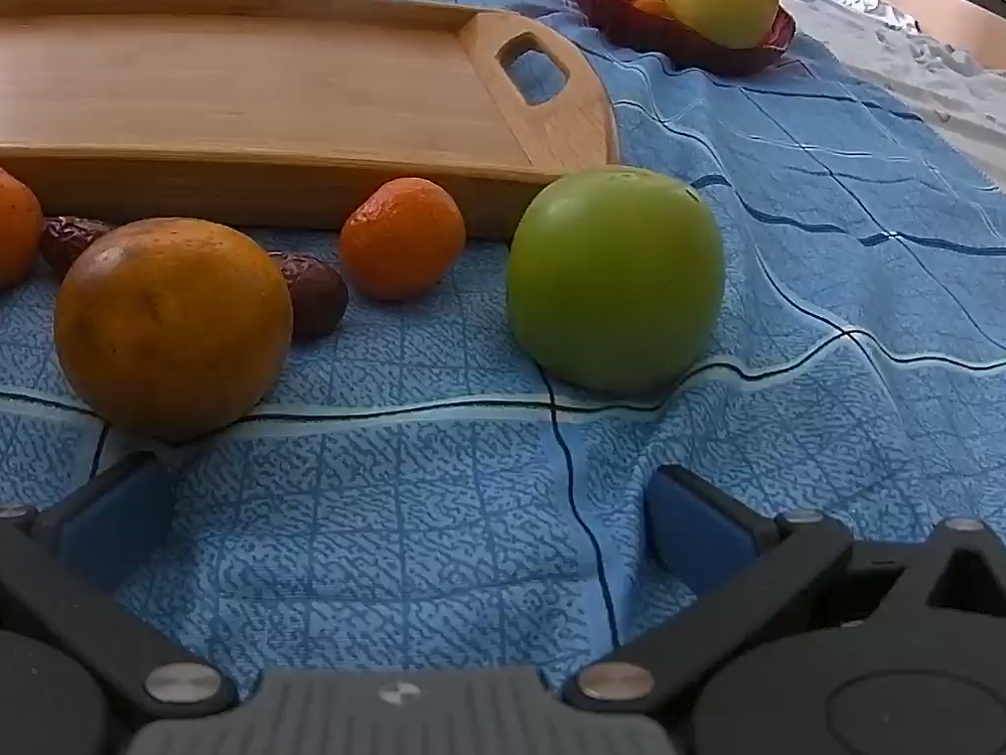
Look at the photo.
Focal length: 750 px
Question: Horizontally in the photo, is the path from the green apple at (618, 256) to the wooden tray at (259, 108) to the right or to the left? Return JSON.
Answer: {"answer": "left"}

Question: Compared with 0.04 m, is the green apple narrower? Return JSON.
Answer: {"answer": false}

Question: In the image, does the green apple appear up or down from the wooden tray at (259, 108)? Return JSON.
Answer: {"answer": "down"}

